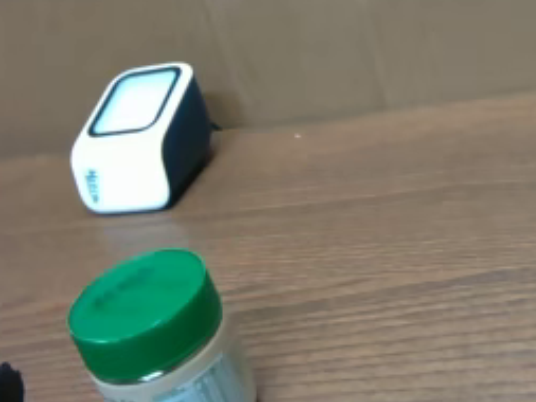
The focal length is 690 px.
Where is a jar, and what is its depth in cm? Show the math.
Location: (151, 329)
Edge pixels: (101, 393), (233, 326)
Size in the image = sqrt((233 - 101)^2 + (393 - 326)^2) = 148 px
Physical size: about 6.3 cm
Distance from the camera = focal length * physical size / size in the image = 690 * 6.3 / 148 = 29.4 cm
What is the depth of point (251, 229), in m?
0.515
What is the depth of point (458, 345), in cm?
35.6
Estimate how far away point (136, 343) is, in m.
0.290
